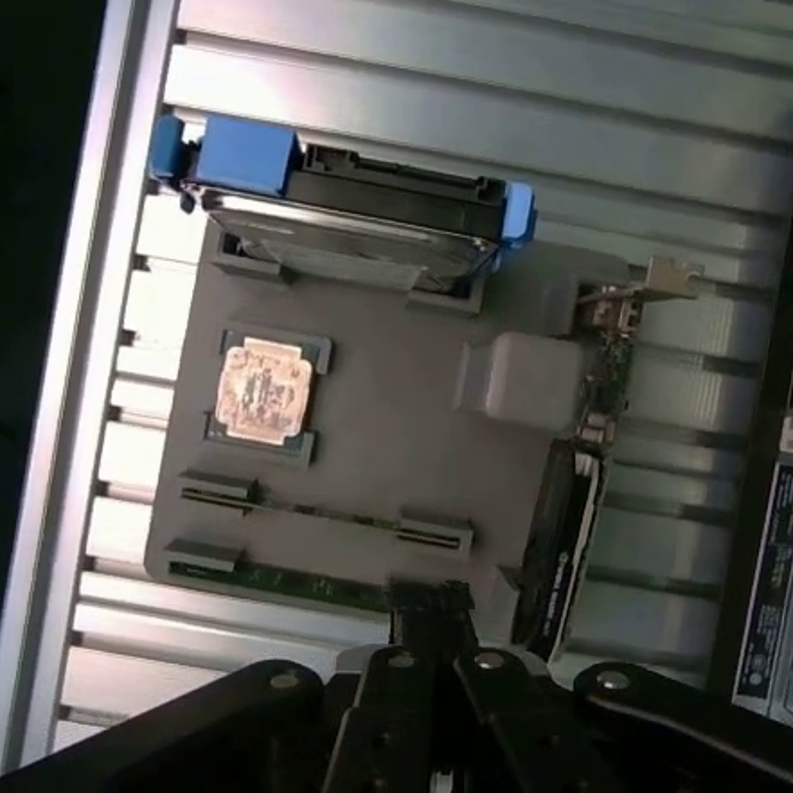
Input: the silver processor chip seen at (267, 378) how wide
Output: about 4 centimetres
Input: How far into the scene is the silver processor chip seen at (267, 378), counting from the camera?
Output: about 35 centimetres
